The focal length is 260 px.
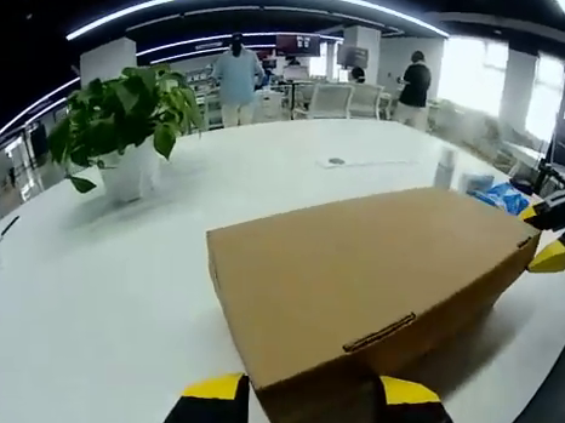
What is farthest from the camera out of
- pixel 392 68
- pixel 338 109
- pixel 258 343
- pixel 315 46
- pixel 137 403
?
pixel 392 68

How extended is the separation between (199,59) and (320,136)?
20.174 feet

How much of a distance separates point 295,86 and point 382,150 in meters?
3.019

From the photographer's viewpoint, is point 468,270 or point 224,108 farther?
point 224,108

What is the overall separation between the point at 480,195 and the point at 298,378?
51.8cm

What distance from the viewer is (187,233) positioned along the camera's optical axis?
1.253 feet

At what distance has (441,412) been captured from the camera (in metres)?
0.054

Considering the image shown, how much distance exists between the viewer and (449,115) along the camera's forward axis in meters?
3.612

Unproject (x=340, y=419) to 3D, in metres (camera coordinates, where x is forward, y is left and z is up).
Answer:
(0.146, -0.041, -0.160)

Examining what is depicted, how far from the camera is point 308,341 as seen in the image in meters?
0.094

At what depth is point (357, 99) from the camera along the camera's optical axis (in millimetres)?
2776

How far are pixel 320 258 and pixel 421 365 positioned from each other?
0.154m

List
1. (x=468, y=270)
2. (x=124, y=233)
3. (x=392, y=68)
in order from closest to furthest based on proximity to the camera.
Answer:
(x=468, y=270)
(x=124, y=233)
(x=392, y=68)

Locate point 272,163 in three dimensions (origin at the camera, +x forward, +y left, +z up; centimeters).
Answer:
(62.1, 2.7, 11.9)

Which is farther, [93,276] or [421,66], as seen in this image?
[421,66]

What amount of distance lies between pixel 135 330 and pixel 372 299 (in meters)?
0.255

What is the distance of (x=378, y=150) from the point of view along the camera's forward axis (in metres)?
0.726

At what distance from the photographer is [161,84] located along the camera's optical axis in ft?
1.523

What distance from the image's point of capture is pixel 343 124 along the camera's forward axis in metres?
1.051

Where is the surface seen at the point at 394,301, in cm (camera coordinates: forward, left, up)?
(10.8, -5.4, -4.2)

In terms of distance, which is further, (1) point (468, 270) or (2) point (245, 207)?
(2) point (245, 207)

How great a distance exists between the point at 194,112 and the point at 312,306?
551mm

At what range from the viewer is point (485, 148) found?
3.324 metres
